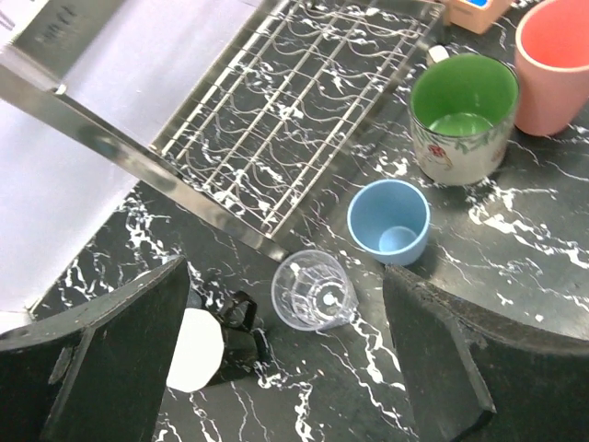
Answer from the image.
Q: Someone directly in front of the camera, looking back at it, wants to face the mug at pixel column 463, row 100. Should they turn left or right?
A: Left
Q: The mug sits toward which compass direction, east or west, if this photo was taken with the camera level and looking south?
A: West
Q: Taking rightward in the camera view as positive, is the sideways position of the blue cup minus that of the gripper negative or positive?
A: Positive
